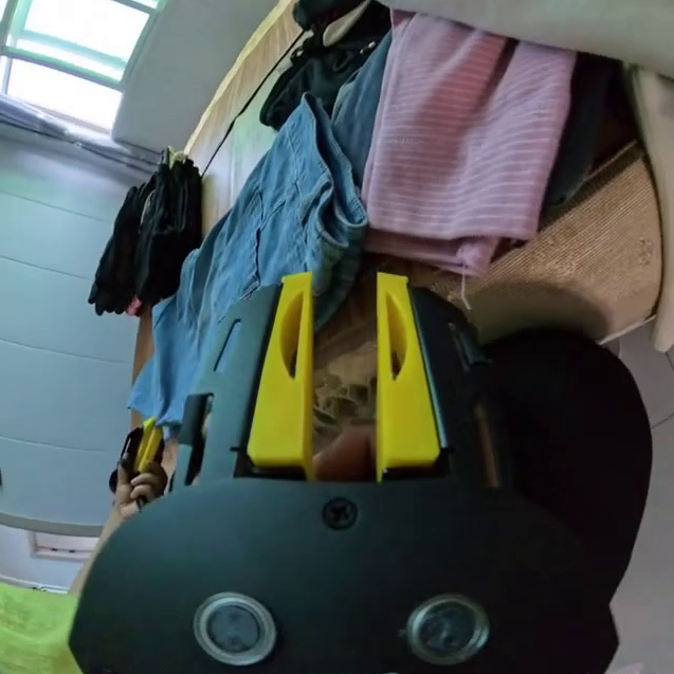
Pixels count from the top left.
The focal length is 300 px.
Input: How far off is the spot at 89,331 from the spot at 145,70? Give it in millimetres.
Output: 2115mm
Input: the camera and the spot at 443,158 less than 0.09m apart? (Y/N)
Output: N
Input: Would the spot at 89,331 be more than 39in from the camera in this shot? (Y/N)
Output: Y
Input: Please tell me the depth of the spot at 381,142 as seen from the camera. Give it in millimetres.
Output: 201mm
